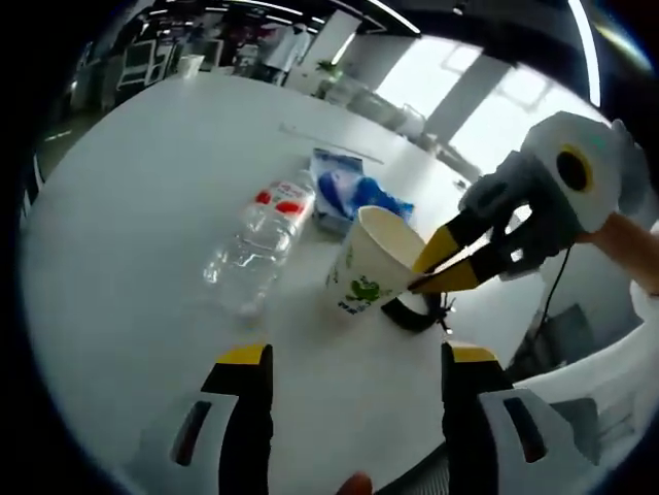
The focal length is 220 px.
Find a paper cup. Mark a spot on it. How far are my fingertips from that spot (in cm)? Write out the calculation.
Where the fingertips would meet: pixel (346, 338), depth ≈ 12.4 cm
Paper cup: pixel (372, 272), depth ≈ 14.3 cm
Forward = object depth - fingertip depth = 14.3 - 12.4 = 1.9 cm
Right of the fingertips ≈ 1.6 cm
Down from the fingertips ≈ -3.8 cm
Distance = √(forward² + right² + down²) = √(1.9² + 1.6² + (-3.8)²) = 4.5 cm
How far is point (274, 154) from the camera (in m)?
0.318
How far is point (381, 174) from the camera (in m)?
0.495
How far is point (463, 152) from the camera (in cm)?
229.5
